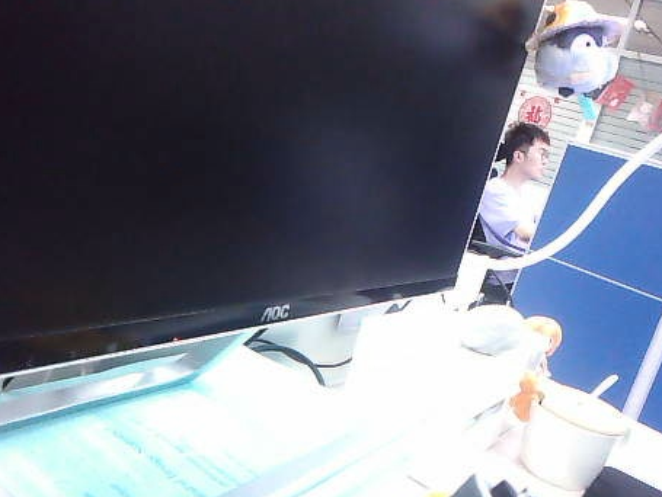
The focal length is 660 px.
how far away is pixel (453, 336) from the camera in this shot About 64.9 centimeters.
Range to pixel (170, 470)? Roughly 35.4 centimeters.
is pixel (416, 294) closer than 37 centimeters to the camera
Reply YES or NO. NO.
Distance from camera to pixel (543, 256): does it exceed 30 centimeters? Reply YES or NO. YES.
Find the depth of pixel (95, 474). 33.5 centimeters from the camera.
